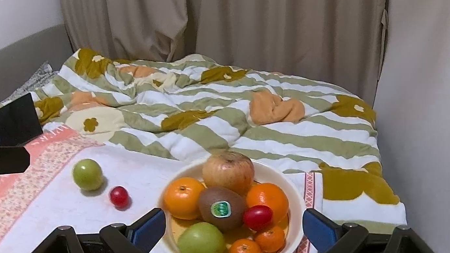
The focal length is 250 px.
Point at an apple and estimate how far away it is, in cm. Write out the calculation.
Location: (228, 172)
Opposite edges: (203, 164), (253, 178)
Size in pixels = sqrt((253 - 203)**2 + (178 - 164)**2) = 52 px
Actual size ~ 7.3 cm
Distance from the camera = focal length * actual size / size in pixels = 250 * 7.3 / 52 = 35.1 cm
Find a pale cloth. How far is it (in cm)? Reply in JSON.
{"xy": [49, 214], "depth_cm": 32.0}
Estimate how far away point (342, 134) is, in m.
0.793
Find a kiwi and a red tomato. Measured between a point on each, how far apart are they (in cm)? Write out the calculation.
Kiwi: pixel (221, 208), depth ~ 27.8 cm
Red tomato: pixel (257, 216), depth ~ 27.2 cm
Difference across the image ~ 4.3 cm
Depth difference = 27.8 - 27.2 = 0.6 cm
Straight-line distance = sqrt(difference across the image**2 + depth difference**2) = sqrt(4.3**2 + 0.6**2) = 4.3 cm
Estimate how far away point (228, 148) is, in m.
0.776
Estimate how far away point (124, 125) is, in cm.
84.5
